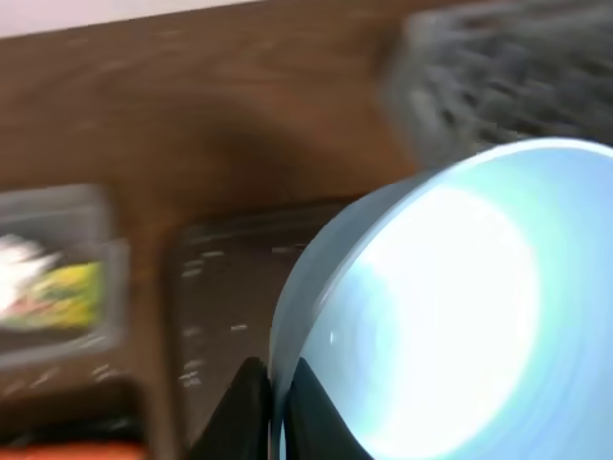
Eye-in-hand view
1. Estimate depth: the yellow-green wrapper near <68, 291>. [millimeters] Reply in plain English.
The camera is separated from the yellow-green wrapper near <68, 291> by 372 mm.
2. Give the depth of the spot at pixel <221, 206> relative to the camera. [millimeters] Reply in plain English.
Seen from the camera, the spot at pixel <221, 206> lies at a depth of 445 mm.
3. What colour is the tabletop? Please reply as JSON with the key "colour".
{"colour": "brown"}
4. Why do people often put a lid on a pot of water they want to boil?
To trap heat so it boils faster
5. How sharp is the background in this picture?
The background is quite blurry, with streaky highlights that suggest motion.
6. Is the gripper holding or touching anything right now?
Yes, the dark gripper tips are at the rim of a smooth, rounded light-blue piece of dishware.
